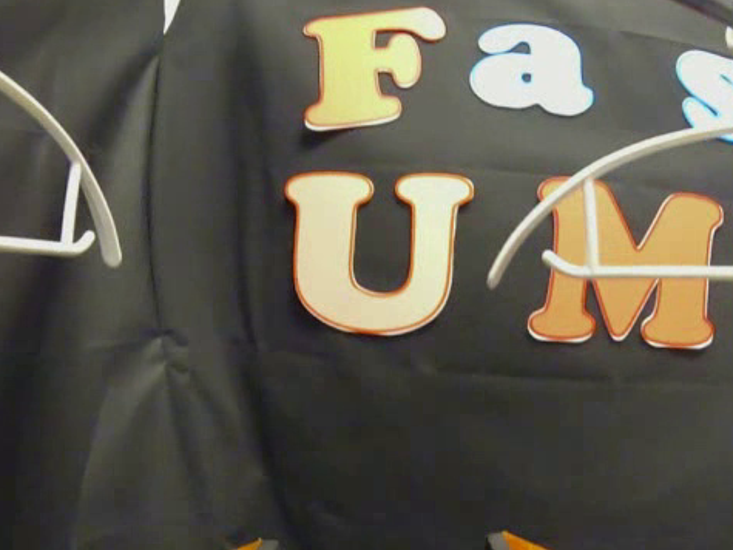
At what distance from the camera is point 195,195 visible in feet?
3.12

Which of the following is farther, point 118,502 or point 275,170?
point 275,170

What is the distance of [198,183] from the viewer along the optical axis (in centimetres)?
95.1

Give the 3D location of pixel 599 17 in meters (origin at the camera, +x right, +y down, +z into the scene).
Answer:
(0.484, -0.639, 0.838)

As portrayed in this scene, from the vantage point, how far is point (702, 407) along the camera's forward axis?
0.70 meters

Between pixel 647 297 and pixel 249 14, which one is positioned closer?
pixel 647 297

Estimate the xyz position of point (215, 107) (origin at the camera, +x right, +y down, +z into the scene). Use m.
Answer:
(-0.316, -0.402, 0.950)

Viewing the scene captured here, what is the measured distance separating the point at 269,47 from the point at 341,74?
0.18 meters

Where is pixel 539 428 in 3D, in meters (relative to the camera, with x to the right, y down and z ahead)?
(0.289, 0.287, 0.750)

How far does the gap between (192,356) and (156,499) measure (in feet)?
1.10

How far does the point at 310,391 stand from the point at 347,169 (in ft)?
1.52

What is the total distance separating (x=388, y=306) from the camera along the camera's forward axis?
822 mm

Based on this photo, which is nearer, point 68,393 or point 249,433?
point 68,393

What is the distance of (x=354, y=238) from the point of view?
33.64 inches

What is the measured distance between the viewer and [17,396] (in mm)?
547

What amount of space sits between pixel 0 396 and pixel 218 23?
94.7cm

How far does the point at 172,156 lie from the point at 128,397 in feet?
1.83

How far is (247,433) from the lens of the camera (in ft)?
3.07

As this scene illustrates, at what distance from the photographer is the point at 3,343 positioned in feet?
1.76

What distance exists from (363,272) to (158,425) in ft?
1.68

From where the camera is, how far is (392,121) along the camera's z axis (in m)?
0.87
